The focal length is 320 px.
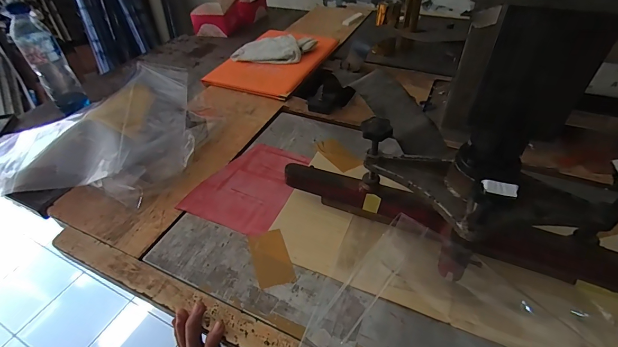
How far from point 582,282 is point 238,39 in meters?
1.098

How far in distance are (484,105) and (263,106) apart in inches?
20.04

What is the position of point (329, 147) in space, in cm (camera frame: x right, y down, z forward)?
(4.0, -5.0, 60.0)

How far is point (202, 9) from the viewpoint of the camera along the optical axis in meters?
1.104

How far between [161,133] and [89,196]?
15.9 centimetres

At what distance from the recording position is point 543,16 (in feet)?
0.709

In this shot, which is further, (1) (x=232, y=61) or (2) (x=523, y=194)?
(1) (x=232, y=61)

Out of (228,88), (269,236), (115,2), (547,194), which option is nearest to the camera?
(547,194)

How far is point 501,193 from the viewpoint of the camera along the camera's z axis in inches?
10.47

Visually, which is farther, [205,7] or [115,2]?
[115,2]

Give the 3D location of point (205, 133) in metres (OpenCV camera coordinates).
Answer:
(-0.199, -0.077, 0.606)

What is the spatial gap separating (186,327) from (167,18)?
2.181m

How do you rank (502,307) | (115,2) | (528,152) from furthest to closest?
(115,2) > (528,152) > (502,307)

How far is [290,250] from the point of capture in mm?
435

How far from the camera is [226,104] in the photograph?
2.329ft

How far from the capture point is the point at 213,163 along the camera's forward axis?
1.877 feet

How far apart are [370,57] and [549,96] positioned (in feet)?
2.187

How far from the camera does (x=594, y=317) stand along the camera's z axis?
0.349 m

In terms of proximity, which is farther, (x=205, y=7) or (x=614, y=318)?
(x=205, y=7)

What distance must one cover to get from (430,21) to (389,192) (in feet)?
3.028

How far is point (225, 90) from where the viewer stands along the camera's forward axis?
76.8cm

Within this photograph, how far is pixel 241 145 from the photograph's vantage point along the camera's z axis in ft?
2.015

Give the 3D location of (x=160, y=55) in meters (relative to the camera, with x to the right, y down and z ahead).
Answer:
(-0.464, -0.368, 0.981)
